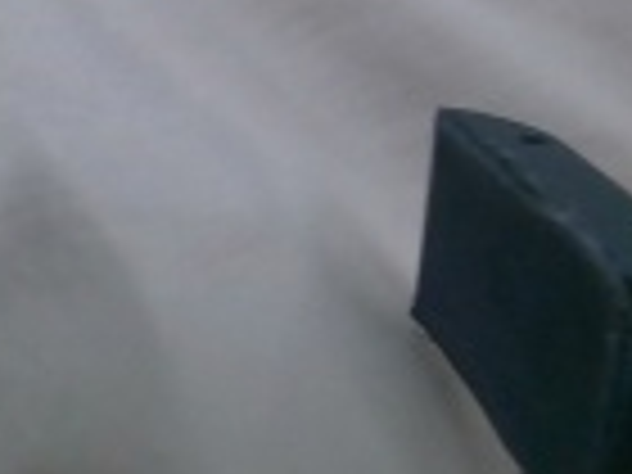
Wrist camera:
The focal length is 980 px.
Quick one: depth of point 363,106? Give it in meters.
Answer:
0.15 m
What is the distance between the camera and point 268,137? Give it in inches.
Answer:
6 in
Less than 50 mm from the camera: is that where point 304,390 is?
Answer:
nope
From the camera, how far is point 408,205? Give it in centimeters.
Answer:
13 cm
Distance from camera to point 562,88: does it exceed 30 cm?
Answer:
nope
